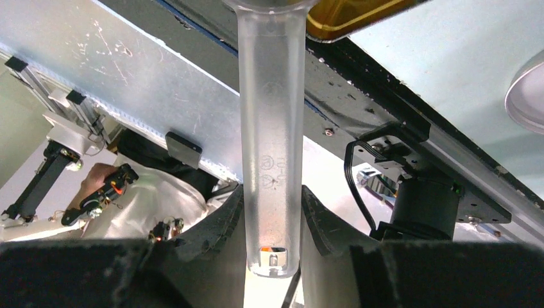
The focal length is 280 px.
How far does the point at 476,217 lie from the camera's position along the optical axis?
347 mm

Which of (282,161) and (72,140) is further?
(72,140)

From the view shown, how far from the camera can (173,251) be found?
42 mm

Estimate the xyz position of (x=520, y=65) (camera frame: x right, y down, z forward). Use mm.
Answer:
(156, -56, 173)

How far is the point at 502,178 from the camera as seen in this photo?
29.7 cm

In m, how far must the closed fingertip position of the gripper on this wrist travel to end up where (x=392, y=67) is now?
0.143

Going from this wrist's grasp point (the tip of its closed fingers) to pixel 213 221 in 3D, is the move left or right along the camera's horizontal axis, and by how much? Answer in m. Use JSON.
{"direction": "left", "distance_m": 0.019}

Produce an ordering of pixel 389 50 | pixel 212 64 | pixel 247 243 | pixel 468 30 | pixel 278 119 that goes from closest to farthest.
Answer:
1. pixel 278 119
2. pixel 247 243
3. pixel 468 30
4. pixel 389 50
5. pixel 212 64

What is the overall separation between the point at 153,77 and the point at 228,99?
0.123 m

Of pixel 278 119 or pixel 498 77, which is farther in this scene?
pixel 498 77

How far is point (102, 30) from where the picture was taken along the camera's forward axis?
334 millimetres

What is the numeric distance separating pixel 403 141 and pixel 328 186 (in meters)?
0.217

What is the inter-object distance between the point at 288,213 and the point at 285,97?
0.048m

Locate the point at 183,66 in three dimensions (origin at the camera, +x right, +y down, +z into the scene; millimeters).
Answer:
(-108, -105, 328)

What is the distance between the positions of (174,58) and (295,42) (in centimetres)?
27.7

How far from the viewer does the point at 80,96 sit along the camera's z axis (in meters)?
0.596

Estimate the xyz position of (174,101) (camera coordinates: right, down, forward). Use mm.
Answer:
(-155, -82, 430)

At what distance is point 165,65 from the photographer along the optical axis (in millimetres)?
344

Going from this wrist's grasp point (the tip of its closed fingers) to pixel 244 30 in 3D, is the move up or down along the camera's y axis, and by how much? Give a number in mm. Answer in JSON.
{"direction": "up", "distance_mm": 56}

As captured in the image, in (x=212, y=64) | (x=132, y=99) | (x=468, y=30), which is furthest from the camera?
(x=132, y=99)

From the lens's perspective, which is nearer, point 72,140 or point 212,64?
point 212,64

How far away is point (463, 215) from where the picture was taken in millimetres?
351

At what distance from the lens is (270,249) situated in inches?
4.66

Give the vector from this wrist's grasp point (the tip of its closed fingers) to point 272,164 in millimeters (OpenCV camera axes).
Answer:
(0, -14, -45)

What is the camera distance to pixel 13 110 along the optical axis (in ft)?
5.490

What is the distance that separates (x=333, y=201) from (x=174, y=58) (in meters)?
0.373

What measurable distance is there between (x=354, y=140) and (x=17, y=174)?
6.783 feet
